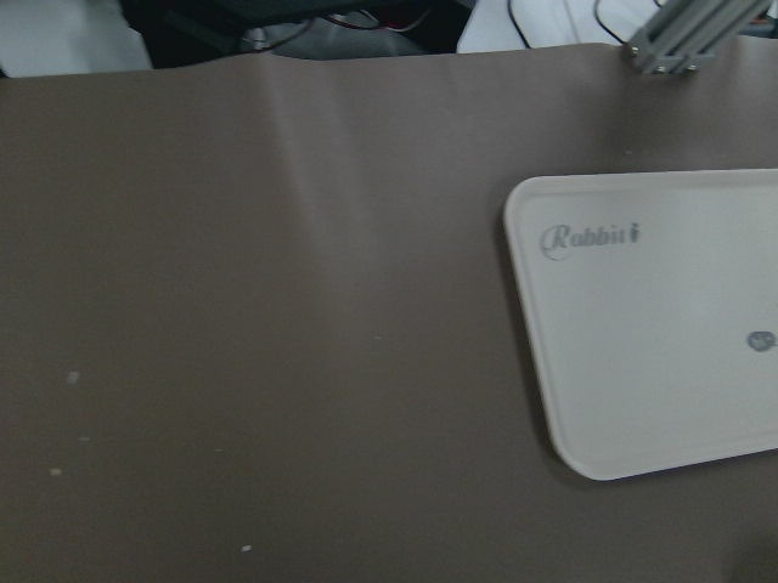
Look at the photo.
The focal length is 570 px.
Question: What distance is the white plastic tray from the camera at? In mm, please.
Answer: 436 mm

